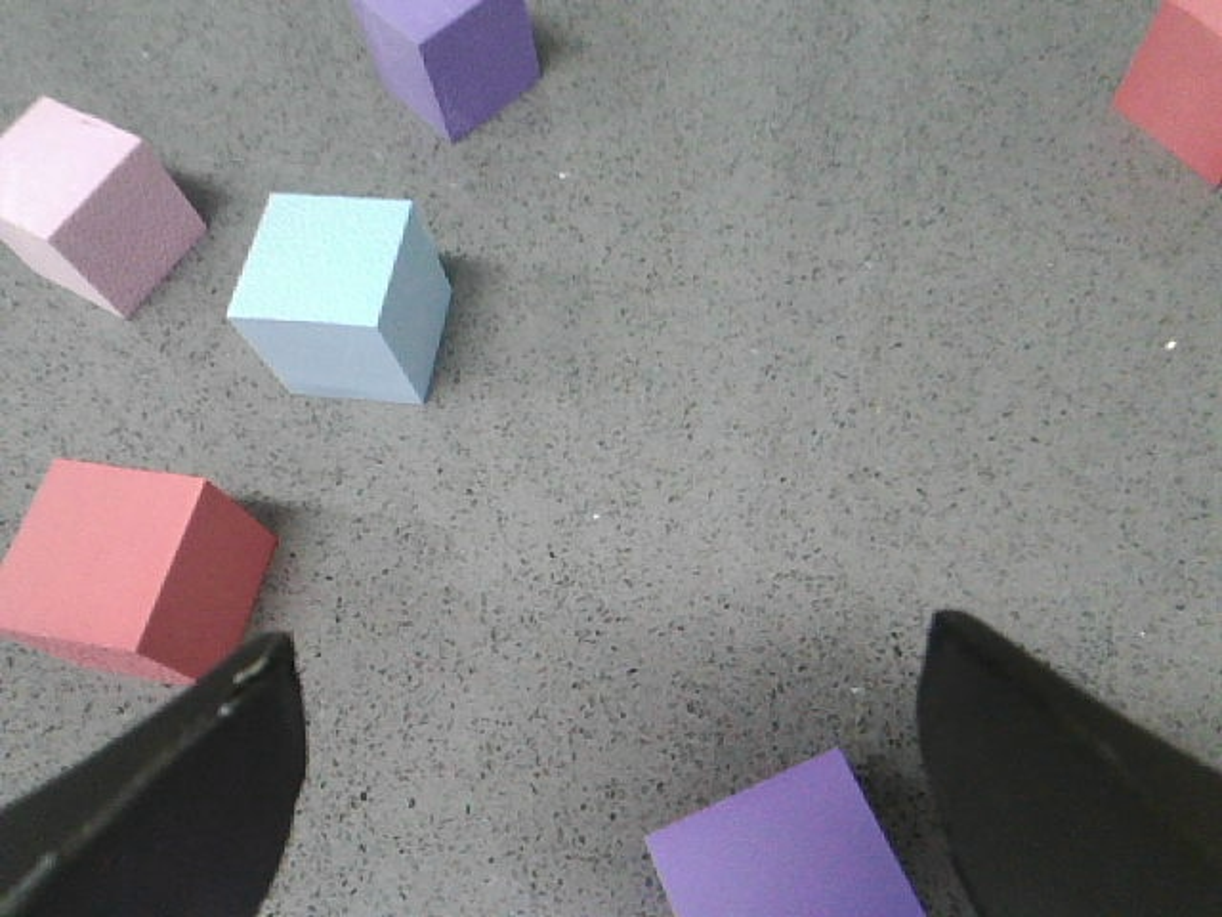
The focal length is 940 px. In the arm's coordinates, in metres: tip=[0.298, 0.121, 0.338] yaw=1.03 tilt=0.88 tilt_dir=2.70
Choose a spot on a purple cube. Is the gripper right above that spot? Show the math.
Purple cube: pixel (789, 856)
Spot straight below the gripper: (704, 848)
Offset right in the image ~ 0.022 m
Offset up in the image ~ -0.002 m
Image right, in the arm's axes = (cos(yaw), sin(yaw)) = (cos(1.03), sin(1.03)) = (0.515, 0.857)
Image up, in the arm's axes = (-sin(yaw), cos(yaw)) = (-0.857, 0.515)
Move = offset right * image right + offset up * image up = 0.022 * (0.515, 0.857) + (-0.002) * (-0.857, 0.515) = (0.013, 0.018) m
Target = tip + move = (0.298, 0.121) + (0.013, 0.018) = (0.311, 0.139) m
Length of the move = sqrt(0.013**2 + 0.018**2) = 0.022 m
Lined up (within 0.02 m)? 0.022 >= 0.02, so no
